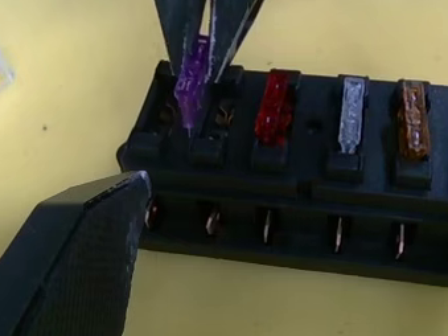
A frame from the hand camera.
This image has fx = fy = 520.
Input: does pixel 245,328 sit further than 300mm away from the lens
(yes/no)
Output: No
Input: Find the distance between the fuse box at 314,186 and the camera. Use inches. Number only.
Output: 4.7
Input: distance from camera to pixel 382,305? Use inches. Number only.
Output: 5.0
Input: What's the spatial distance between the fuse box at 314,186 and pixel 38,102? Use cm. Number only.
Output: 10.7
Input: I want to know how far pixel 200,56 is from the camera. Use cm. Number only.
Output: 11.7
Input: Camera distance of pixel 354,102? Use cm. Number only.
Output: 12.4
